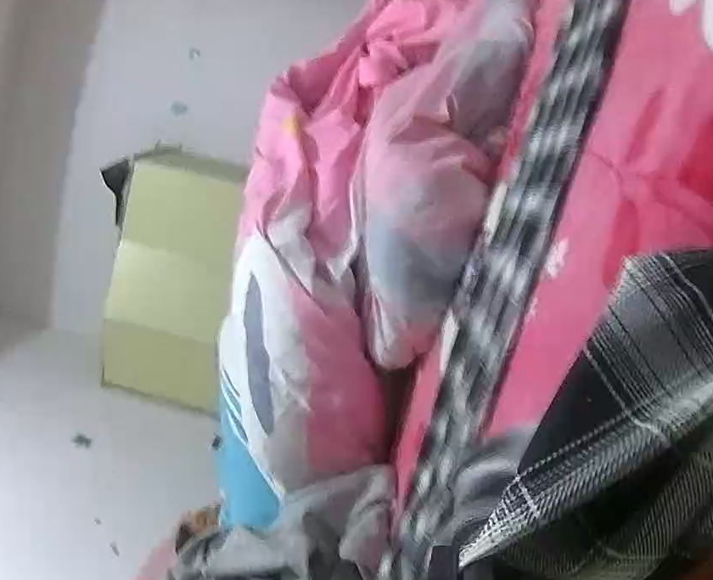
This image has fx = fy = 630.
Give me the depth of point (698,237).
It's about 23.5 cm away.

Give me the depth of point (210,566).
It's about 86.8 cm away.

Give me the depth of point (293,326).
It's about 89.7 cm away.

